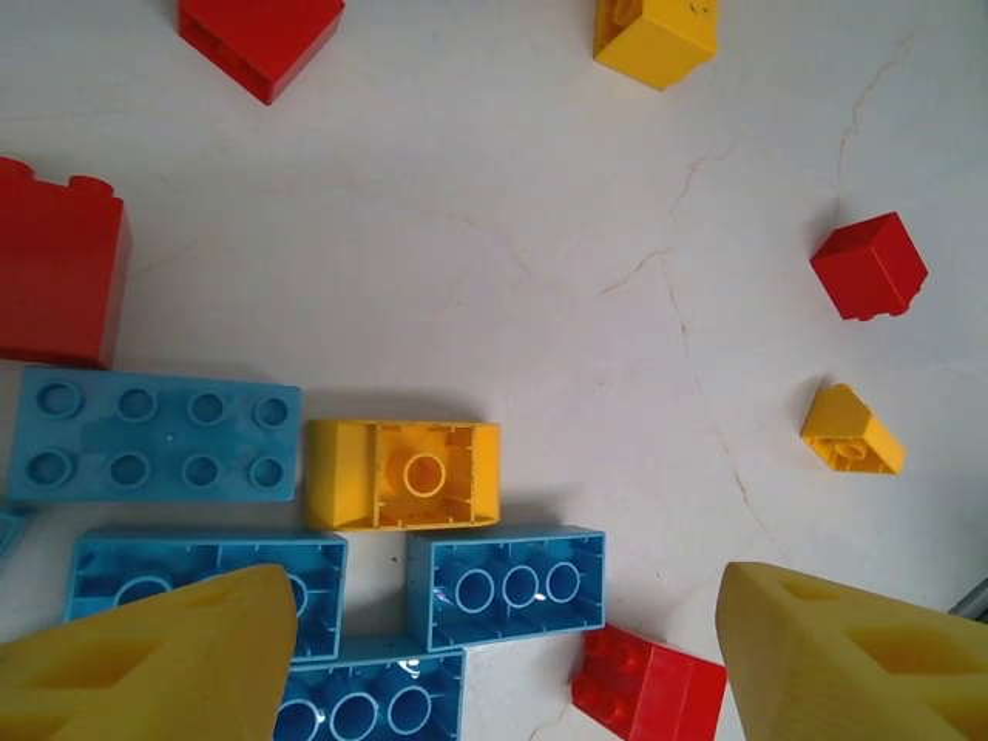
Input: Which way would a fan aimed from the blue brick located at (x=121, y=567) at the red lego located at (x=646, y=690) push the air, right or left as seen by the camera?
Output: right
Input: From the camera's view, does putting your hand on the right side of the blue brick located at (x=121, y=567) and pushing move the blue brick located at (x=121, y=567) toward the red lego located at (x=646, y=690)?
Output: no
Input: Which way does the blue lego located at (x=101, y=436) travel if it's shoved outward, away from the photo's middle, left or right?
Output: left
